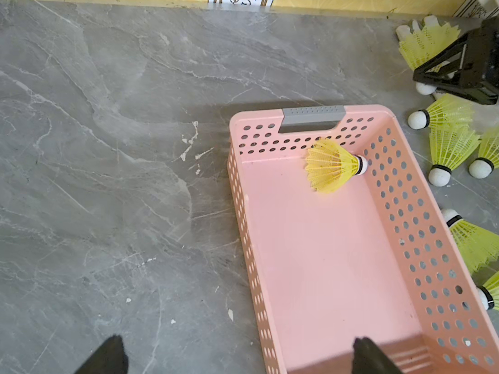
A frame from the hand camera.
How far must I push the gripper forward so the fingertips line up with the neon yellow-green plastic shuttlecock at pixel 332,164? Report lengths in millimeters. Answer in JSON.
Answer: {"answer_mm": 289}
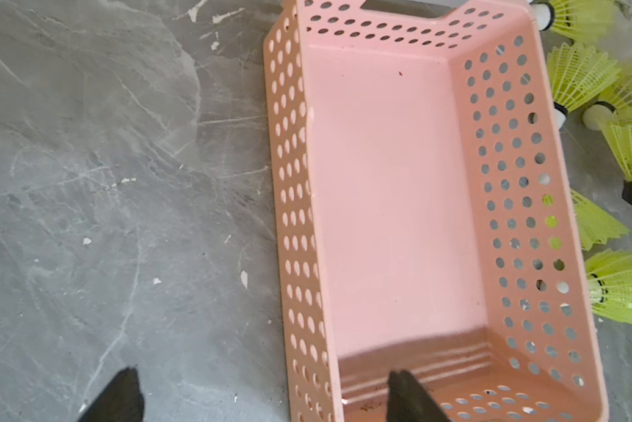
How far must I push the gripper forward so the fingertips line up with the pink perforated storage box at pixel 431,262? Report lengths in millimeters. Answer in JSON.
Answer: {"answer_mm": 209}
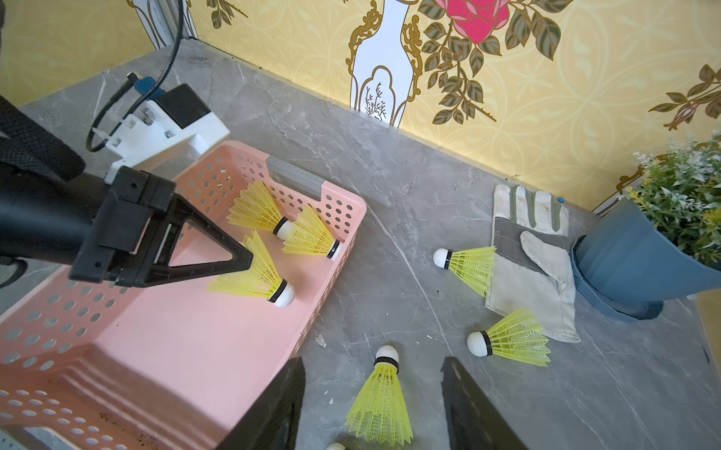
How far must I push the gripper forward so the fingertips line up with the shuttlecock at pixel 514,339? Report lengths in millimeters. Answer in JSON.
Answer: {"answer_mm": 146}
